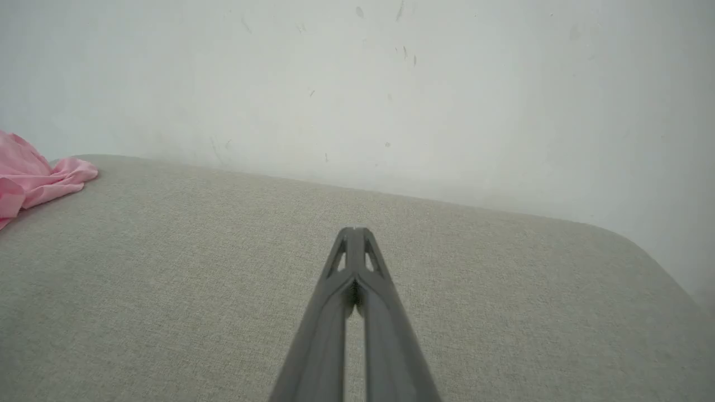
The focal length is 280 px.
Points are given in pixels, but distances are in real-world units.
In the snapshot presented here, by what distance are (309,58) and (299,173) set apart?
0.243m

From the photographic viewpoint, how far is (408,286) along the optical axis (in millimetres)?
285

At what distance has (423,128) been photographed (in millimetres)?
520

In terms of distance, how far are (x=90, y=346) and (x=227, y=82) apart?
0.477m

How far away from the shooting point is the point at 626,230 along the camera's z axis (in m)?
0.548

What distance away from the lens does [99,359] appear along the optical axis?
0.681 feet

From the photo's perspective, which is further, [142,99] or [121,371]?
[142,99]

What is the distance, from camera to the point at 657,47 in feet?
1.235

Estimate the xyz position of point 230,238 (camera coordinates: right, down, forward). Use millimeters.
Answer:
(-149, 45, 325)

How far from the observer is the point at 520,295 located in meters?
0.289

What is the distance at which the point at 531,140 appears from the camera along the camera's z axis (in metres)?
0.494

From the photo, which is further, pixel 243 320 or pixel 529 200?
pixel 529 200

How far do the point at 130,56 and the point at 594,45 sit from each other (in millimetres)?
828

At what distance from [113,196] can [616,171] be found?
2.758ft

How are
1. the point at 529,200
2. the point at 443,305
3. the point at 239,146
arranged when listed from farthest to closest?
the point at 239,146, the point at 529,200, the point at 443,305

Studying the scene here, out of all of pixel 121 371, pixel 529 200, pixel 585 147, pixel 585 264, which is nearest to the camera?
pixel 121 371

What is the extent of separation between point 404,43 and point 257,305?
0.435 metres

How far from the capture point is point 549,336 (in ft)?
0.827

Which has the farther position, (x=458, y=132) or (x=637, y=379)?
(x=458, y=132)

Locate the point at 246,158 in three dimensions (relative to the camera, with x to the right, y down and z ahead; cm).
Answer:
(-25.1, -9.7, 63.2)

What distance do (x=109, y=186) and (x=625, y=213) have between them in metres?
0.927

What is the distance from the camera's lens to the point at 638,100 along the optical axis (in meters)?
0.421

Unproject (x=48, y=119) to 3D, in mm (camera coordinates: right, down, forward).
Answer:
(-797, -210, 670)
